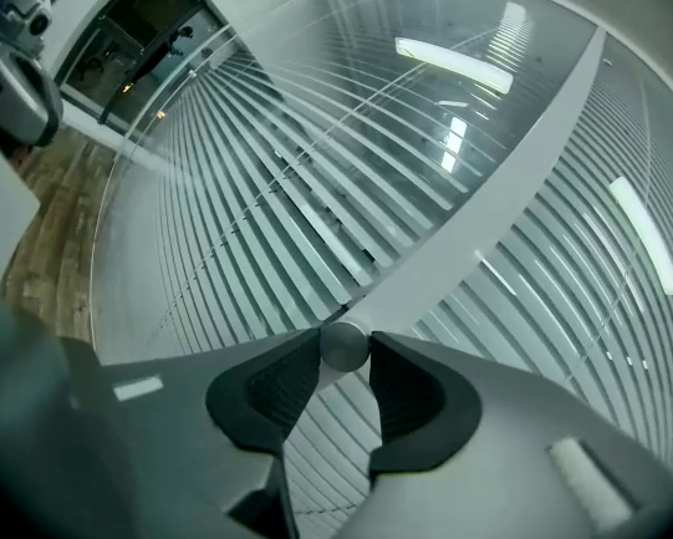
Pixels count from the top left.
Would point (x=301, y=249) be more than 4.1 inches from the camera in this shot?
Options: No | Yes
Yes

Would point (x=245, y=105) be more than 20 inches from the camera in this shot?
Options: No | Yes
No

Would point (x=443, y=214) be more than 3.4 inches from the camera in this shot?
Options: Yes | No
Yes

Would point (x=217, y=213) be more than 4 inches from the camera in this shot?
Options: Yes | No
Yes

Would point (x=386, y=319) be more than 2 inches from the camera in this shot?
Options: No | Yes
Yes

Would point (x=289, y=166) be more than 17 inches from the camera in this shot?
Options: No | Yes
No

